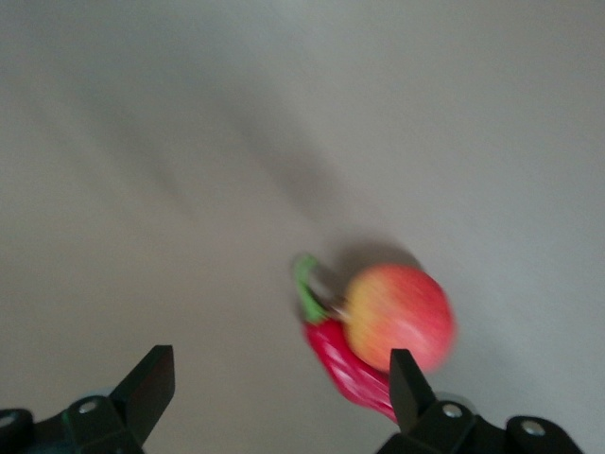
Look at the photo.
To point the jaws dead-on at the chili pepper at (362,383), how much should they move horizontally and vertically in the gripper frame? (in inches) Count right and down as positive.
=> (2.1, 2.6)
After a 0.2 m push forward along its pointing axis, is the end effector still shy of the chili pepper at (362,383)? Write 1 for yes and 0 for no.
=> 0
